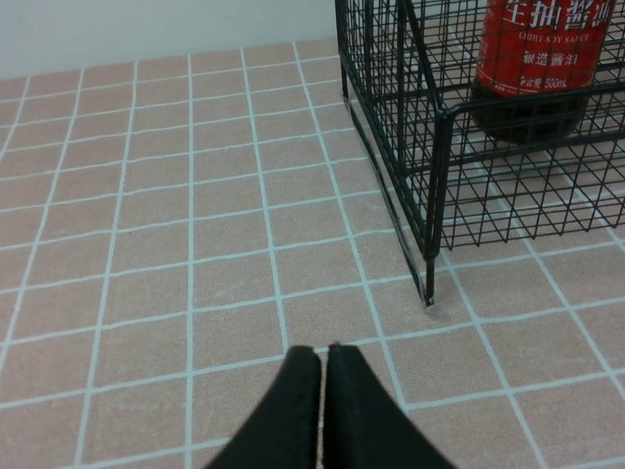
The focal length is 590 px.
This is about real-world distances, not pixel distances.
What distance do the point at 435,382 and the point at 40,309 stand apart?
0.21 m

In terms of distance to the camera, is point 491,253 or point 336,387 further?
point 491,253

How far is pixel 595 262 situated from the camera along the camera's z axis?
32.5 cm

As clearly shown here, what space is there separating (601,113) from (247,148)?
0.26 m

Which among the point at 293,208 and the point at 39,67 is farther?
the point at 39,67

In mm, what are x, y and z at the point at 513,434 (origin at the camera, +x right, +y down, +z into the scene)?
(86, 86, 253)

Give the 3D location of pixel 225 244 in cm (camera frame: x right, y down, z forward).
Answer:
(-5.3, 0.6, 35.5)

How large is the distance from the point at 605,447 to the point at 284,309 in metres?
0.16

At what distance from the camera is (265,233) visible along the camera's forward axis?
0.36 m

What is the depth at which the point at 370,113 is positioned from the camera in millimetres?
392

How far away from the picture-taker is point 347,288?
0.32 metres

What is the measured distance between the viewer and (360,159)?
1.349 feet

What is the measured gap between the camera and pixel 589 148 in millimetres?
399

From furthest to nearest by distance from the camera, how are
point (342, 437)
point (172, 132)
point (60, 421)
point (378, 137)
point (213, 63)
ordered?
point (213, 63)
point (172, 132)
point (378, 137)
point (60, 421)
point (342, 437)

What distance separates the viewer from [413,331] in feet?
0.97

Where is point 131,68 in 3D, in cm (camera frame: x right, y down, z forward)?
(-16.3, -15.1, 53.5)

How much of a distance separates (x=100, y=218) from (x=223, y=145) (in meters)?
0.10

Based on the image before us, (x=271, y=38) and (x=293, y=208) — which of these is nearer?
(x=293, y=208)

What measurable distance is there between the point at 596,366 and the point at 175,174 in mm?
284

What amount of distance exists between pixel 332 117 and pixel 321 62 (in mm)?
90

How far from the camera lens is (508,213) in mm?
356

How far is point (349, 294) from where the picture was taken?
1.045 ft

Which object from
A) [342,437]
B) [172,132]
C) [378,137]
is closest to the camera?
[342,437]
